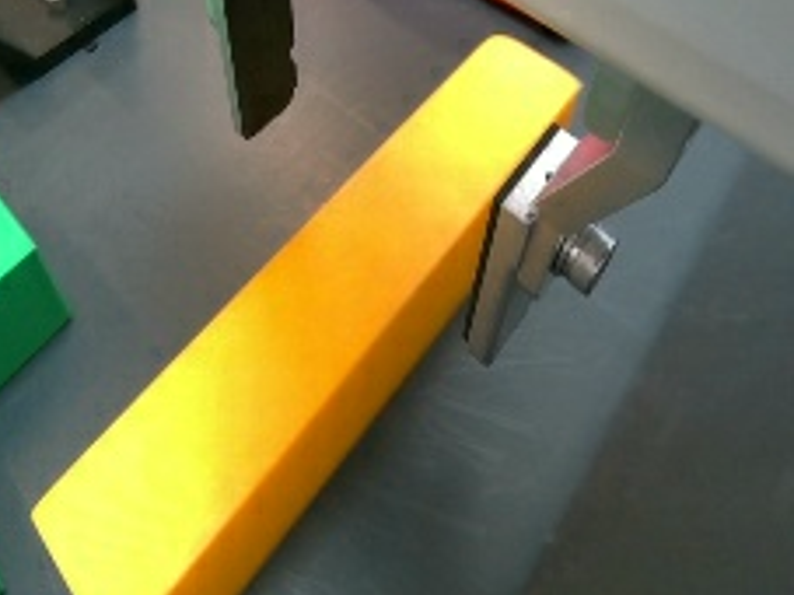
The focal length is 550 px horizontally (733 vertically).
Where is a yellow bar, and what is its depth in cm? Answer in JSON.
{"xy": [166, 519], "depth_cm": 12.8}
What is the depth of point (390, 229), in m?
0.17
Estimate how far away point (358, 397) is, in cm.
15.6
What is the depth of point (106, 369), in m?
0.19
